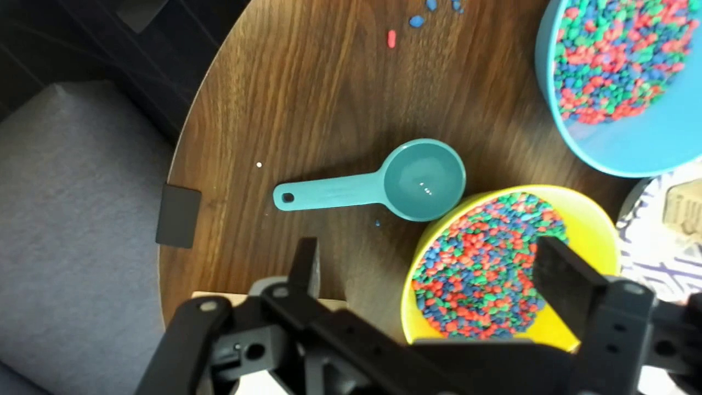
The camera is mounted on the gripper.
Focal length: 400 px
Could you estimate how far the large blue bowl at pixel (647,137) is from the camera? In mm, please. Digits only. 306
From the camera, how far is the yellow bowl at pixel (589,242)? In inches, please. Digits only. 12.3
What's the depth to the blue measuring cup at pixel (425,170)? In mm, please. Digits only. 316
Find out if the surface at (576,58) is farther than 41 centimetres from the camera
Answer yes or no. no
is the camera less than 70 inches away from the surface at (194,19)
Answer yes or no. yes
